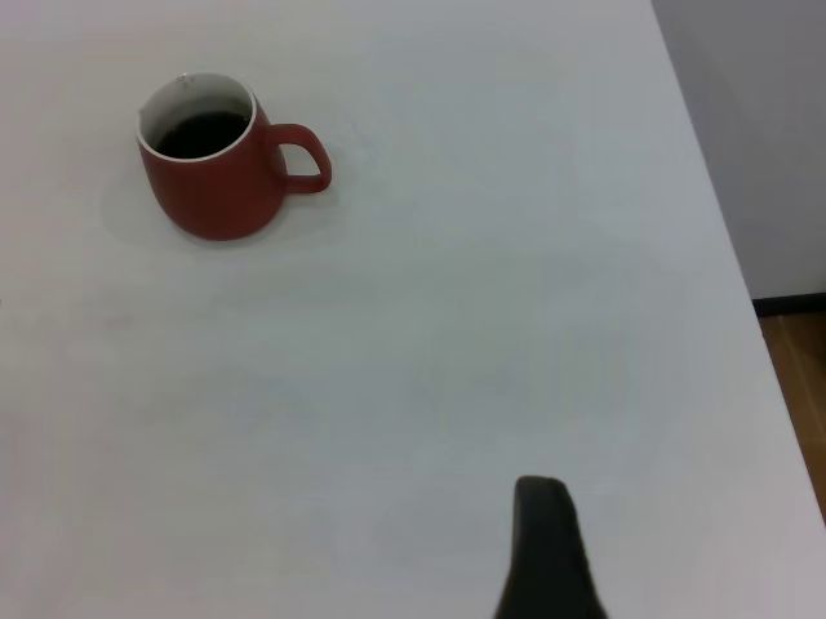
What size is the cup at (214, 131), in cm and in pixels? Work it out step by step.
True span ≈ 11.8 cm
Endpoints: (180, 77), (269, 220)
Apparent span = √((269 − 180)² + (220 − 77)²) = 168 px
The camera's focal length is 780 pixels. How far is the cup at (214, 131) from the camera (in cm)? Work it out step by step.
Distance from the camera = focal length × true span / apparent span = 780 × 11.8 / 168 = 54.8 cm
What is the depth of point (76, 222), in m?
0.58
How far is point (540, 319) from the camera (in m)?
0.54
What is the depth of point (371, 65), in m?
0.66
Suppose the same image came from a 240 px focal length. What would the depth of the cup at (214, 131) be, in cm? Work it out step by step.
Distance from the camera = focal length × true span / apparent span = 240 × 11.8 / 168 = 16.9 cm
